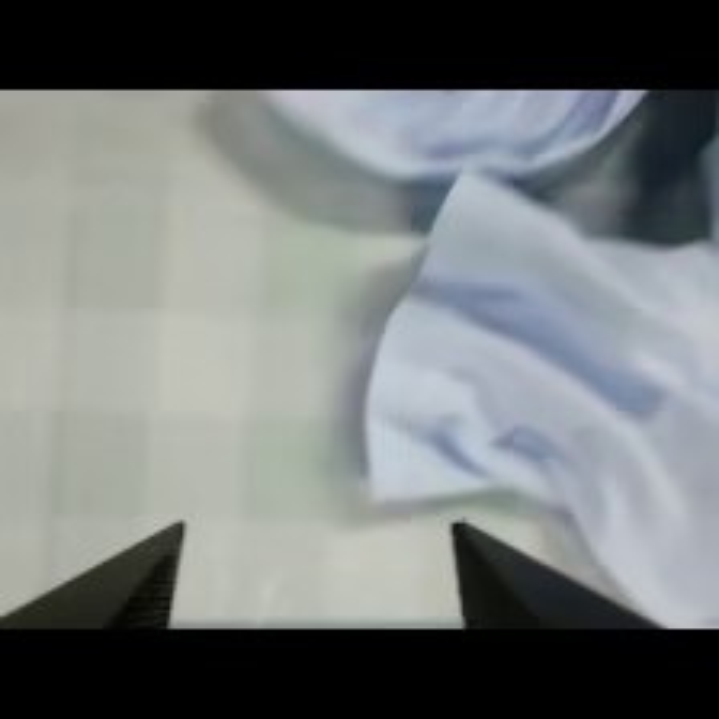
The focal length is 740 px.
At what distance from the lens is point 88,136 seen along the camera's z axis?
0.309 meters

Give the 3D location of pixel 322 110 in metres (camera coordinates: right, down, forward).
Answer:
(0.005, -0.124, 0.315)

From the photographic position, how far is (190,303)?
0.313 m

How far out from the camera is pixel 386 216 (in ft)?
1.055

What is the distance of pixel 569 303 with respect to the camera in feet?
1.068

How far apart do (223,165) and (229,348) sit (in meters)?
0.078

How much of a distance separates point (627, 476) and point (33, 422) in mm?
257

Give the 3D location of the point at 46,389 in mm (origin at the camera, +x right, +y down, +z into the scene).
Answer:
(-110, -4, 305)

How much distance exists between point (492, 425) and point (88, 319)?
0.588 ft

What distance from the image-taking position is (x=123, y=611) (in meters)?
0.148

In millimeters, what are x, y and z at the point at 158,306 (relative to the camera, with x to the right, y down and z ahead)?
(-65, -40, 311)

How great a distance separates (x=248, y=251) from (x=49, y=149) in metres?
0.092

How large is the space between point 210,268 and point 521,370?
143mm

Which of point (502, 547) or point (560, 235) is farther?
point (560, 235)

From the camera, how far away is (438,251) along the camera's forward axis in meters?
0.318

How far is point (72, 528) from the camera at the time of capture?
0.304 meters

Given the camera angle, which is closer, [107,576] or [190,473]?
[107,576]

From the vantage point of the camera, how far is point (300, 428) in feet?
1.036

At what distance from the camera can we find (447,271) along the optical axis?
31.8cm

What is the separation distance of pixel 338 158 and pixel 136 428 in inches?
5.72

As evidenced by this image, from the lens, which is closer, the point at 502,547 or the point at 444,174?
the point at 502,547
